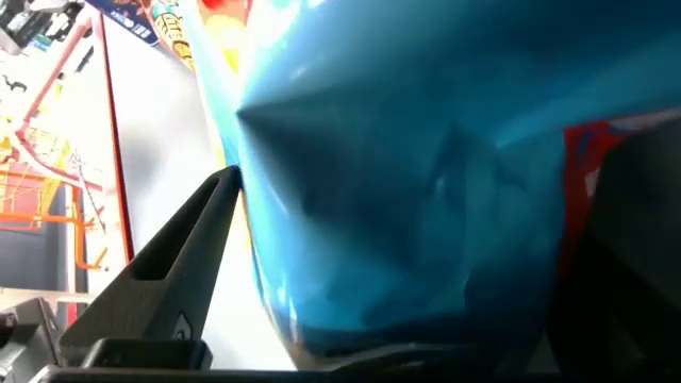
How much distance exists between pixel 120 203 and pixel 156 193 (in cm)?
5.7

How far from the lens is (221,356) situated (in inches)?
7.43

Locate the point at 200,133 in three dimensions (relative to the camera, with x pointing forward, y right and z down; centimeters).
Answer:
(29.3, -11.4, -4.9)

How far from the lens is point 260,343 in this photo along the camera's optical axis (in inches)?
7.01

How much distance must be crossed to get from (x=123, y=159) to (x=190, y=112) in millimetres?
107

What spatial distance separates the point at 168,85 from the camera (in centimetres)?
37.0

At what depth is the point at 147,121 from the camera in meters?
0.366

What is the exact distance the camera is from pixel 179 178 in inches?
11.23

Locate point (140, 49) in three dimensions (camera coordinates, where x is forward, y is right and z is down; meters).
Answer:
(0.468, -0.263, -0.192)

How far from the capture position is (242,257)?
0.209 meters

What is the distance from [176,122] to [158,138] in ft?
0.090

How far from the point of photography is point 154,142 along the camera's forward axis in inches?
13.24

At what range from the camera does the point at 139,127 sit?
1.222 ft

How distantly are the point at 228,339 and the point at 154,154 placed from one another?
0.692ft

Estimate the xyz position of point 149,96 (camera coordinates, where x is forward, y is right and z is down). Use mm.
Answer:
(389, -209, -107)

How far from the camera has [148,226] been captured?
0.933 feet
